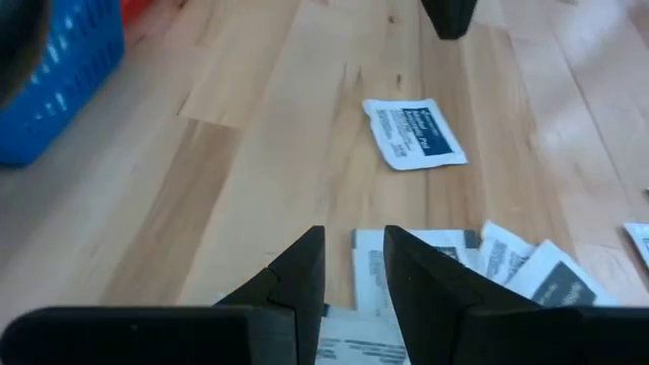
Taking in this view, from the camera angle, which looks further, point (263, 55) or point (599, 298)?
point (263, 55)

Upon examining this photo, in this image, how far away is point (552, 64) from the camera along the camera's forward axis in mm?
260

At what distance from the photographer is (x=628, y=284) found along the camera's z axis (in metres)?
0.155

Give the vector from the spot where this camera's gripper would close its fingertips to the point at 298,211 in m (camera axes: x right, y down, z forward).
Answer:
(-0.023, -0.007, 0.045)

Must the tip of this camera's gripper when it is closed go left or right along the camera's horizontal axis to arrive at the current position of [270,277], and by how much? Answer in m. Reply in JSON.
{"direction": "left", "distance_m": 0.022}

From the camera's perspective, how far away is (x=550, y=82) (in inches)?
9.64

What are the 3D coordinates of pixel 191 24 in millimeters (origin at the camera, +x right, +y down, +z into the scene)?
(-92, -110, 222)

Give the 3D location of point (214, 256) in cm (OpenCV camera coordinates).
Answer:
(-4.7, 2.9, 13.7)

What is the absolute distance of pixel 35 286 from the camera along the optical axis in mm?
121

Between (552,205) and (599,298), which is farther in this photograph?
(552,205)

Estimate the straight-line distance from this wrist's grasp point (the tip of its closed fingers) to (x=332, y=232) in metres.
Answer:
0.042

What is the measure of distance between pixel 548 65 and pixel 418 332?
271 millimetres

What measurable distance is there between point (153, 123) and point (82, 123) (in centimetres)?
3.4

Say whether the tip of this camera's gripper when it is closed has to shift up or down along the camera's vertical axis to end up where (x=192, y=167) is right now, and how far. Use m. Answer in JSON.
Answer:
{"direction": "up", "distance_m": 0.028}

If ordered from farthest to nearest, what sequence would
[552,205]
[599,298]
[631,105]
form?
1. [631,105]
2. [552,205]
3. [599,298]

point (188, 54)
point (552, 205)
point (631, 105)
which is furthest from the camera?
point (631, 105)

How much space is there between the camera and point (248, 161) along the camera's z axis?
0.544 feet

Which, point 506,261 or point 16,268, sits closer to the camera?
point 16,268

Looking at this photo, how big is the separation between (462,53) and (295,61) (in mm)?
131

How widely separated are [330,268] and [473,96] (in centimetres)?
15.9

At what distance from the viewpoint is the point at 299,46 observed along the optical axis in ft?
0.740

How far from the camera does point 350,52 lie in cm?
23.0

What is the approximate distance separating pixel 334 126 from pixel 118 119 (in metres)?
0.114

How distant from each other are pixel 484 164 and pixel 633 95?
169 millimetres

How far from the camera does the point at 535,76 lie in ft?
0.809

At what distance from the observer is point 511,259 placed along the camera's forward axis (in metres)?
0.153

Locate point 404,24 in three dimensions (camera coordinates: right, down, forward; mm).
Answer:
(62, -129, 262)
